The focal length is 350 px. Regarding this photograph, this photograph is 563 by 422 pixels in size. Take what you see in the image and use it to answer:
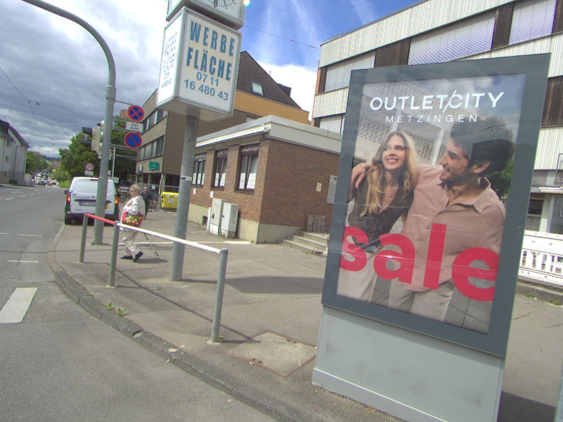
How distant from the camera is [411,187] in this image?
260 centimetres

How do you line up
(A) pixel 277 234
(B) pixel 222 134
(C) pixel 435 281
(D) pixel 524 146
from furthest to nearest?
(B) pixel 222 134
(A) pixel 277 234
(C) pixel 435 281
(D) pixel 524 146

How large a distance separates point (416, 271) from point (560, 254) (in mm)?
6101

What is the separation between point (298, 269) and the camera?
7.83 m

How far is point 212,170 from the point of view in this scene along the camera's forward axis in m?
17.2

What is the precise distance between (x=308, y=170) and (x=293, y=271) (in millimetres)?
5781

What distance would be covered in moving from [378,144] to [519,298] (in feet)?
4.75

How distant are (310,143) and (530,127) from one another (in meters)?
10.6

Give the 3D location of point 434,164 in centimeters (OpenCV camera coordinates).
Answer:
(114, -33, 254)

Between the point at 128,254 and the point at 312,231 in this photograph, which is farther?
the point at 312,231

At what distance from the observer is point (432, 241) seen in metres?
2.51

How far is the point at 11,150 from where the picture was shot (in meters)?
78.7

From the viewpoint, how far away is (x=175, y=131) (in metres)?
29.1

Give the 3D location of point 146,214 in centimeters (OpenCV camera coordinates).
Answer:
(-290, 7, 768)

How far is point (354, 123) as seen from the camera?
2.87 meters

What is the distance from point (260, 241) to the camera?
12.0 metres

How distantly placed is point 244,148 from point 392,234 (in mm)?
11907

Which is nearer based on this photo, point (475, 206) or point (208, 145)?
point (475, 206)

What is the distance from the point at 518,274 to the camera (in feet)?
7.10

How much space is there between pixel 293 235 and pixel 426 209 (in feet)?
32.0

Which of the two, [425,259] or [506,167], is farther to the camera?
[425,259]

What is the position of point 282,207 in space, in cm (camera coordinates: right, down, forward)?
(5, -11, 1232)

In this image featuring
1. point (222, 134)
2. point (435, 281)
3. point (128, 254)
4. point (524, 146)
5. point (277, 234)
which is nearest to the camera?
point (524, 146)
